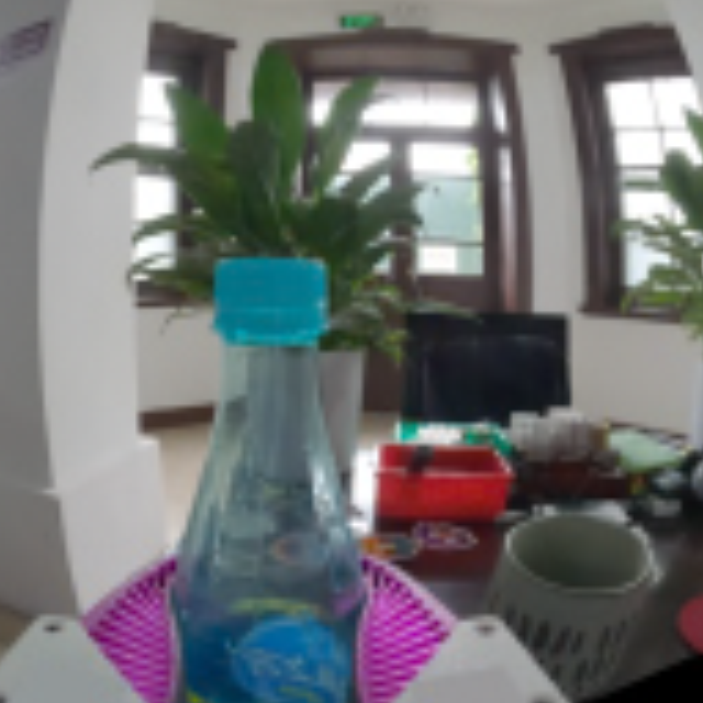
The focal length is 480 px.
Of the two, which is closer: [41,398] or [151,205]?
[41,398]

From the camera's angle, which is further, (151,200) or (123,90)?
(151,200)

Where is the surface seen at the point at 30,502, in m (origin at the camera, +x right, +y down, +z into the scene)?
(-0.808, 0.394, 0.985)

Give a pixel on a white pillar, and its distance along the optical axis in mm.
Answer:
(74, 244), 1073 mm

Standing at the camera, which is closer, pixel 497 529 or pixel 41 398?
pixel 497 529

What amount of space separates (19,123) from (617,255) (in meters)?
3.56

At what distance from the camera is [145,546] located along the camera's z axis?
1.42m

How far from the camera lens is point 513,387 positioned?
3.390 feet

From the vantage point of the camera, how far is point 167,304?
331.0cm

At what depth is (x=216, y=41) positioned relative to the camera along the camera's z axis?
3081 mm

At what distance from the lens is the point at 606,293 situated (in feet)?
10.21

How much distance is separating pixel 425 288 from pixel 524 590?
11.769ft

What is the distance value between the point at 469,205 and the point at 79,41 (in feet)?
10.28

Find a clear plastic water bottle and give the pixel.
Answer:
(271, 546)

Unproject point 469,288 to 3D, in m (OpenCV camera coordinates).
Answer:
(0.938, -0.490, 3.675)

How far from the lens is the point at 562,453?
0.55 metres

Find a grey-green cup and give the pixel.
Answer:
(579, 579)

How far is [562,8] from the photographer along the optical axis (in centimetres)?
280.8

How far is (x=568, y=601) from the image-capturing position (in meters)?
0.19

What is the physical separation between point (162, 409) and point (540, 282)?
114.79 inches
